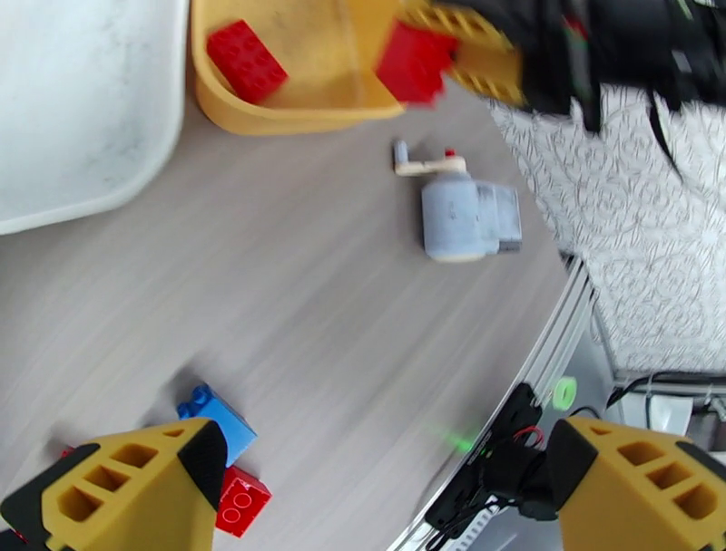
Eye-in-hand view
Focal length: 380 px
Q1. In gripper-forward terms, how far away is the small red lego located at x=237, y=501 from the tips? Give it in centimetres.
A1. 5.4 centimetres.

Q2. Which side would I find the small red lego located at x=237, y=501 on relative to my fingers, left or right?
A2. Left.

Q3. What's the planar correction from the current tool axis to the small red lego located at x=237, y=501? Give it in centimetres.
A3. 9.4 centimetres to the left and 15.1 centimetres down.

